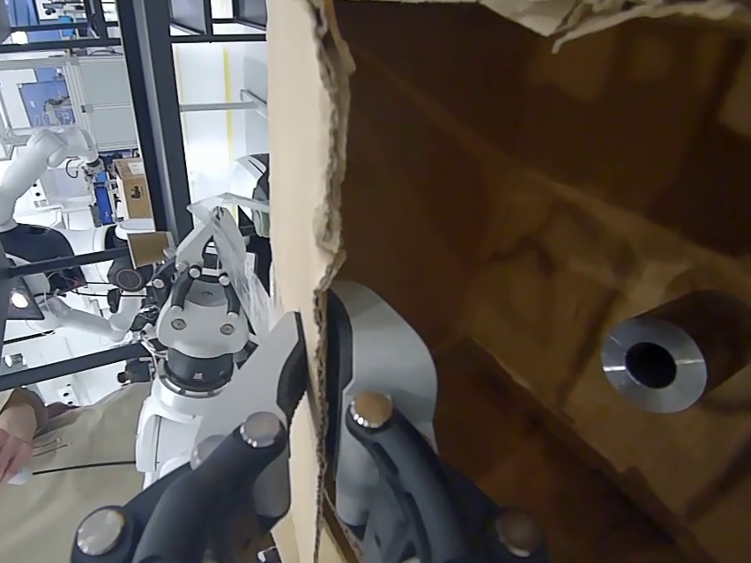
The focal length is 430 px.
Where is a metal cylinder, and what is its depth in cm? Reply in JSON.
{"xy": [677, 351], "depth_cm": 15.0}
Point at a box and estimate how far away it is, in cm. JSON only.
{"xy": [598, 113], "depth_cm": 19.7}
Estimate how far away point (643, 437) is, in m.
0.216
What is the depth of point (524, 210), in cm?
24.5
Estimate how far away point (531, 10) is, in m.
0.069
